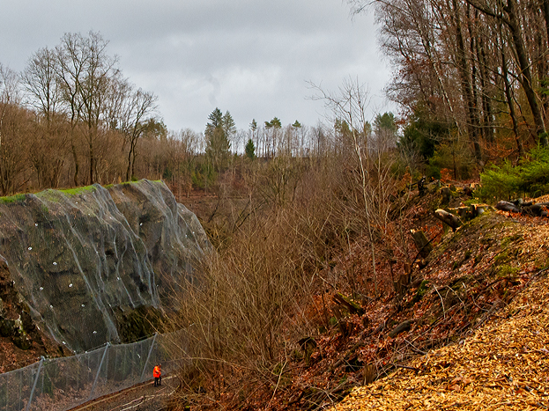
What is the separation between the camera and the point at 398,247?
14.7 meters

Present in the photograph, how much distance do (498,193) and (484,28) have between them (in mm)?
11726

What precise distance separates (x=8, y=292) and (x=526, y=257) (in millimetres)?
22203

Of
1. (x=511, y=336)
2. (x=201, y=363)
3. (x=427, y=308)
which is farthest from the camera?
(x=201, y=363)

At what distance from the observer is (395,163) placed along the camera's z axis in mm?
24838

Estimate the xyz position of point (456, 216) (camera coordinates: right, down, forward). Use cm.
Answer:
(332, 16, 1311)

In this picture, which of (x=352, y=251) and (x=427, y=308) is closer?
(x=427, y=308)

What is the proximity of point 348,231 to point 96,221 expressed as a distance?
22.1m

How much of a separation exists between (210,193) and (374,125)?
52.9 meters

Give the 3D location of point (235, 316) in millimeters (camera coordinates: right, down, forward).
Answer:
(-779, 2092, 12775)

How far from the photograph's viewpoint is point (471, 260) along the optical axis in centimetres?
993

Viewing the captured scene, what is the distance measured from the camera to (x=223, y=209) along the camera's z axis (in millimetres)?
56715

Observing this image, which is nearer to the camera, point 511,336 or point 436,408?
point 436,408

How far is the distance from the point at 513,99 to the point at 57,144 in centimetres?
3168

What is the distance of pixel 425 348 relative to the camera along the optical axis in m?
6.88

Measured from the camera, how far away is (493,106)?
87.9 ft

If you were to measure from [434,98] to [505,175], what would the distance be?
13.3 metres

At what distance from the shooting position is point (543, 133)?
1543cm

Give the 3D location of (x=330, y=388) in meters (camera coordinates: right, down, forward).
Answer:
(0.47, 1.67, 6.40)

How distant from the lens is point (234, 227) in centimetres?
2451

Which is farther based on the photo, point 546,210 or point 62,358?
point 62,358

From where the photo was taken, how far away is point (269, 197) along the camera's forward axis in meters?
27.4

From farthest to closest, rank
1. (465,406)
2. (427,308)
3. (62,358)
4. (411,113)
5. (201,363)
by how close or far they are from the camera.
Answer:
(411,113), (62,358), (201,363), (427,308), (465,406)
